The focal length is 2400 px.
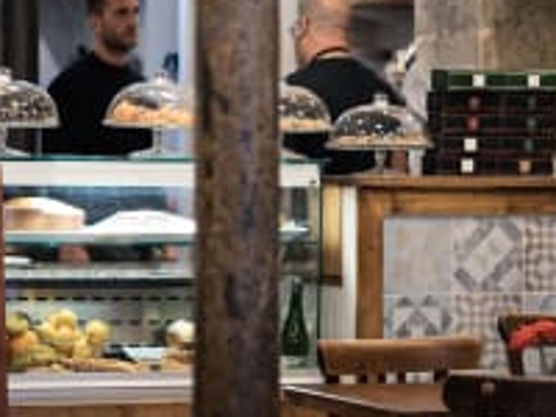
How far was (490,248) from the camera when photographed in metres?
6.96

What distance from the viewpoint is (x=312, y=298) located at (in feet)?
21.3

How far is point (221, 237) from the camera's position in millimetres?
4221

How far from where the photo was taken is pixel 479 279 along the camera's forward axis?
22.7 feet

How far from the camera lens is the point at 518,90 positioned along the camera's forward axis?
23.7ft

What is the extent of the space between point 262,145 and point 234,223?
0.48ft

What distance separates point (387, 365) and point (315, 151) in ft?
6.72

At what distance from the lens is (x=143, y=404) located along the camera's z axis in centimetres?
608

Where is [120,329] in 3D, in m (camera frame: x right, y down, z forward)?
(-0.41, 0.31, 6.22)

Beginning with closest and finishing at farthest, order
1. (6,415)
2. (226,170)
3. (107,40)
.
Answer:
(226,170) → (6,415) → (107,40)

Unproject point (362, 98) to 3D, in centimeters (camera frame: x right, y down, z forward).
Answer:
(28, -37, 814)

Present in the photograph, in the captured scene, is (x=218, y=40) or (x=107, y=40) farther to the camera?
(x=107, y=40)

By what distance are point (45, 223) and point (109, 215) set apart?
7.2 inches

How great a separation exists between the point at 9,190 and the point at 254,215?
6.49ft

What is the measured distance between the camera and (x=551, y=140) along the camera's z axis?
286 inches

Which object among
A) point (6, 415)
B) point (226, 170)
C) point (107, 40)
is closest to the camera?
point (226, 170)

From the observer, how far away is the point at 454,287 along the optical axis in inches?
271

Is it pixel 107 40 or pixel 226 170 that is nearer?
pixel 226 170

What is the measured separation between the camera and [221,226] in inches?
166

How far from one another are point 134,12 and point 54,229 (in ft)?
8.42

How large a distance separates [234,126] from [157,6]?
10.7 metres

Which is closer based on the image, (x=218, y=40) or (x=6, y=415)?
(x=218, y=40)

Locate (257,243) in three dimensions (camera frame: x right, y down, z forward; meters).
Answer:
(-0.04, 0.06, 4.23)
